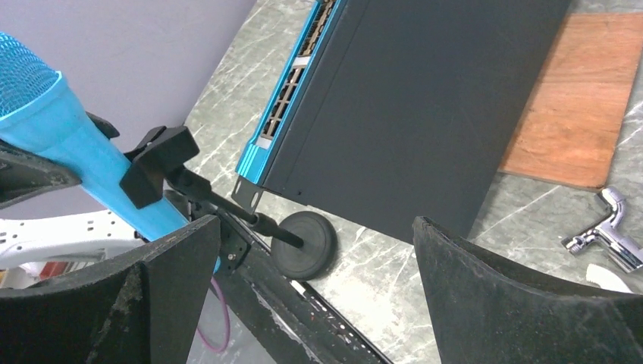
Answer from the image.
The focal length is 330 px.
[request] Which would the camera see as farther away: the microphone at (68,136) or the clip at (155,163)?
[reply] The clip is the farther one.
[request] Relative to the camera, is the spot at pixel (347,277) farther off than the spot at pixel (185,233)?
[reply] yep
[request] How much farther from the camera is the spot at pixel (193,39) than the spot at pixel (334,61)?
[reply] The spot at pixel (193,39) is 19 inches farther back.
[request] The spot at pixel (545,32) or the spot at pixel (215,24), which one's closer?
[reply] The spot at pixel (545,32), I think.
